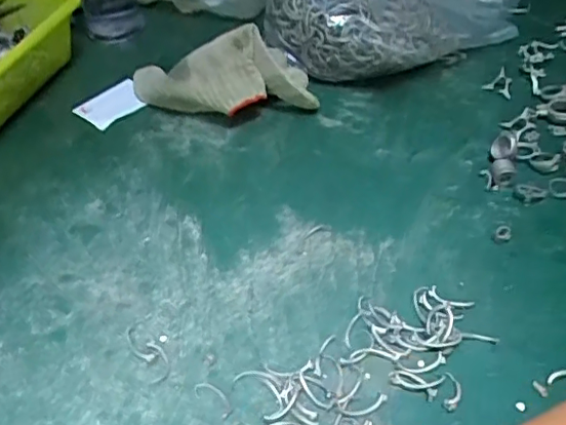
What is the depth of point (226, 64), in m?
0.532
